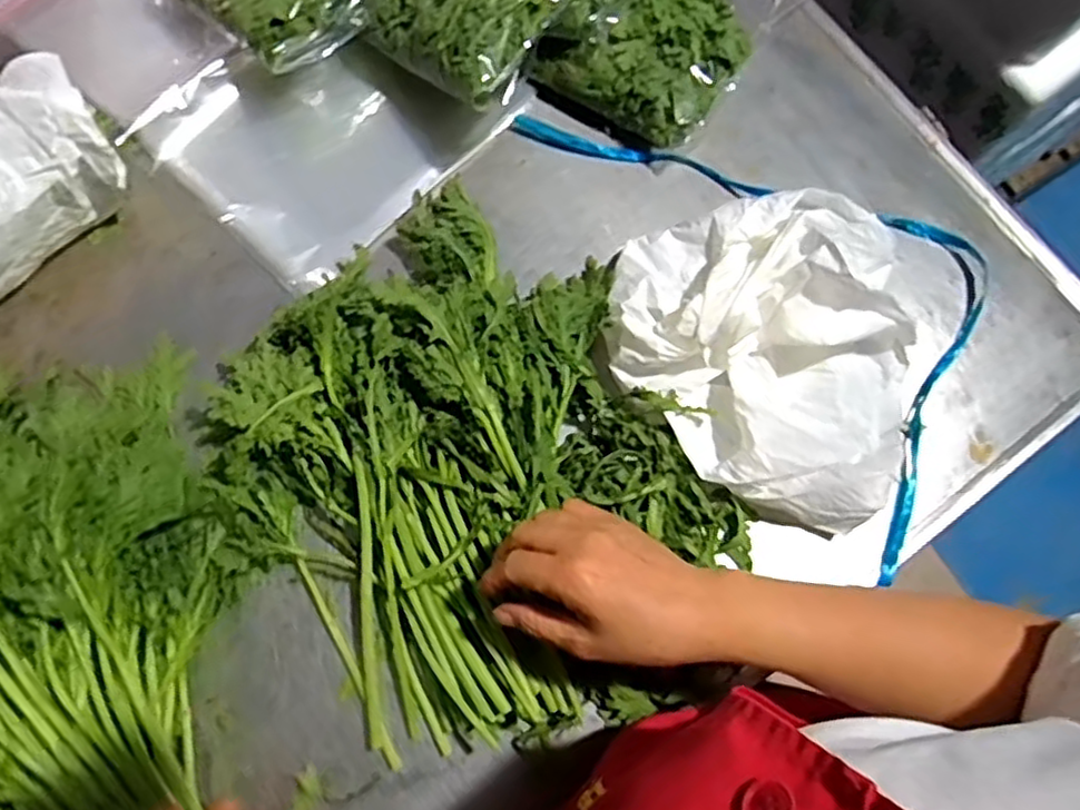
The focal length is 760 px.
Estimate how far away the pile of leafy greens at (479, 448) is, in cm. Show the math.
Edge pixels: (355, 259), (626, 722)
True span ≈ 35.6 cm
Span in pixels = √((626 − 355)² + (722 − 259)²) = 536 px
Depth = focal length × true span ÷ span in pixels = 760 × 35.6 ÷ 536 = 50.5 cm
